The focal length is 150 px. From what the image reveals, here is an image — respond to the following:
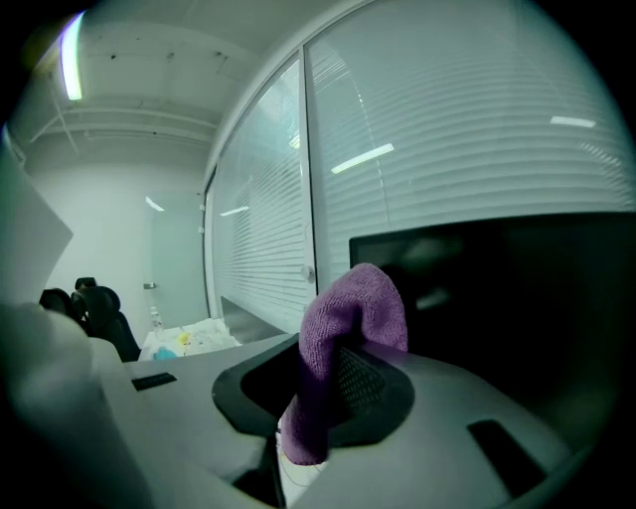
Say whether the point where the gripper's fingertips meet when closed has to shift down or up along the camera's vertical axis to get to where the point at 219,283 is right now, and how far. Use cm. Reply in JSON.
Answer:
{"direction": "down", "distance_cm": 15.0}

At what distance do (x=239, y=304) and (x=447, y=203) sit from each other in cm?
88.1

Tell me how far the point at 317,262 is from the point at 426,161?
0.298m

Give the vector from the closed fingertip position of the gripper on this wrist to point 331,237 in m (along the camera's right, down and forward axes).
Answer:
(0.035, -0.099, 0.224)

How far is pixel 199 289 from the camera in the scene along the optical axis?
1.786m

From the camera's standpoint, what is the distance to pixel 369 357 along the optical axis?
6.5 cm

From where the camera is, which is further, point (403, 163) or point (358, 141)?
point (358, 141)

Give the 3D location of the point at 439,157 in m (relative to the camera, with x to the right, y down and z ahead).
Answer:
(0.198, -0.164, 0.179)

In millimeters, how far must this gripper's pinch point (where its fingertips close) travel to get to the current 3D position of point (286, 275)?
335

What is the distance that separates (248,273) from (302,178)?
1.509 ft

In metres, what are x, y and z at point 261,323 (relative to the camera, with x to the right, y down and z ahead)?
(-0.201, 0.233, 0.486)

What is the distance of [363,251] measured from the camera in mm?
114

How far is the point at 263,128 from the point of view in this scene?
0.559 meters

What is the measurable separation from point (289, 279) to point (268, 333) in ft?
0.668

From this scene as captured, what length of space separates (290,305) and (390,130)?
0.486 metres

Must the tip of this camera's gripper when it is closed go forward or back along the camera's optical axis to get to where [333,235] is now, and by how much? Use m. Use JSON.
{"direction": "forward", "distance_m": 0.220}

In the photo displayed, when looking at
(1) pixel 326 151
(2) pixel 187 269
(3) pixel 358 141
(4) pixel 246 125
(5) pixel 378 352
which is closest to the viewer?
(5) pixel 378 352

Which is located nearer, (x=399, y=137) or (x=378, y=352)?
(x=378, y=352)

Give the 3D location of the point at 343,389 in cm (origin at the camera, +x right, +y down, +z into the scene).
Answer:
(1.6, 8.4, 7.7)

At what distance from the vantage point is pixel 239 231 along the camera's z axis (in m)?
0.691

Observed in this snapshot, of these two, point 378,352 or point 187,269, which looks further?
point 187,269

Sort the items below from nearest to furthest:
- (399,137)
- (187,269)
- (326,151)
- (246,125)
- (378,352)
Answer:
(378,352)
(399,137)
(326,151)
(246,125)
(187,269)

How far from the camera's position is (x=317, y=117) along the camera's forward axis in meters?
0.346

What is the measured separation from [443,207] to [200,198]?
8.839 ft

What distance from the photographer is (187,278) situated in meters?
1.699

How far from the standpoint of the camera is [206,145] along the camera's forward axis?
1810 millimetres

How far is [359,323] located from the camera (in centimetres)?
8.9
